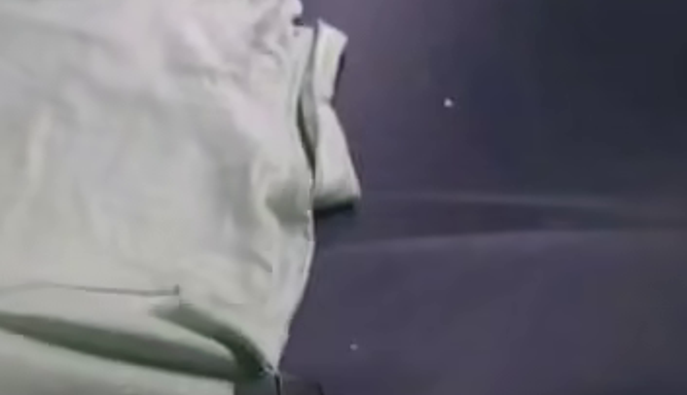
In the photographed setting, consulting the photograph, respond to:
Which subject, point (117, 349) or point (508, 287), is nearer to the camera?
point (117, 349)

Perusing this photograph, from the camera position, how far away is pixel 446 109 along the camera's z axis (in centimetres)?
45.6

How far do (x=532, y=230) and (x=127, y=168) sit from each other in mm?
232

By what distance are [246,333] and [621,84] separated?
36.4cm

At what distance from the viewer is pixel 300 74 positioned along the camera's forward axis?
0.449 metres

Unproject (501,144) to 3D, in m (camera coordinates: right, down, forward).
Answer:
(0.099, -0.033, 0.433)

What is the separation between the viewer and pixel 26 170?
13.73 inches

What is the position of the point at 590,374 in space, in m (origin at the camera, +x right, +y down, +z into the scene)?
(0.110, 0.081, 0.305)

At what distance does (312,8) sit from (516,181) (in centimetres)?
24.7

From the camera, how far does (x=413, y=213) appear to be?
1.224 feet

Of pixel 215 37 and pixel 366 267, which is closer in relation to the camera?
pixel 366 267

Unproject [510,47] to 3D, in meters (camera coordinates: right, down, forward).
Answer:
(0.128, -0.116, 0.534)

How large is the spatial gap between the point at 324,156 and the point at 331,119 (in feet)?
0.130

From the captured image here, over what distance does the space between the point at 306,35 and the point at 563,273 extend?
0.253 metres

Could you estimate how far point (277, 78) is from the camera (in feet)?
1.453

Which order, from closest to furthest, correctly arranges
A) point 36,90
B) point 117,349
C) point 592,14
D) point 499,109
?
point 117,349, point 36,90, point 499,109, point 592,14

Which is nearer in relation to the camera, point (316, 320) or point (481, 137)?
point (316, 320)

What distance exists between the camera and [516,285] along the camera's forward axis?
13.43 inches

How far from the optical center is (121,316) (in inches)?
10.54

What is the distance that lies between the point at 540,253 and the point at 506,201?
4.3 centimetres

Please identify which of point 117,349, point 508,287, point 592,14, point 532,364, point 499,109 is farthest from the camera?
point 592,14

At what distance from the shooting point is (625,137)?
45.7 centimetres

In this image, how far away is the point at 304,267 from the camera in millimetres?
326
